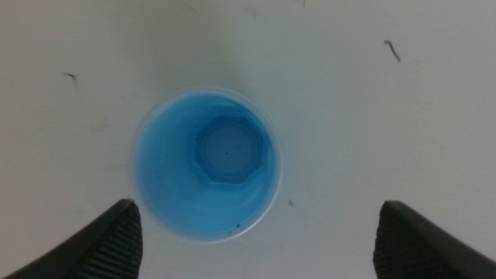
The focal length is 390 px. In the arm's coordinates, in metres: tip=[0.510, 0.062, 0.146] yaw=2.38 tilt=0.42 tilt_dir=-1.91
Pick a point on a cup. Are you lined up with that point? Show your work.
Cup: pixel (206, 163)
Going straight down, the gripper lands at: (287, 175)
Gap right in the picture ≈ -0.054 m
Gap up in the picture ≈ 0.008 m
Picture right, in the arm's axes = (cos(yaw), sin(yaw)) = (cos(2.38), sin(2.38)) = (-0.724, 0.690)
Picture up, in the arm's axes = (-sin(yaw), cos(yaw)) = (-0.690, -0.724)
Move = gap right · picture right + gap up · picture up = -0.054 · (-0.724, 0.690) + 0.008 · (-0.690, -0.724) = (0.034, -0.043) m
Target = tip + move = (0.510, 0.062) + (0.034, -0.043) = (0.544, 0.019) m
Distance to move = √(0.034² + (-0.043)²) = 0.055 m
Lined up (within 0.02 m)? 0.055 ≥ 0.02, so no
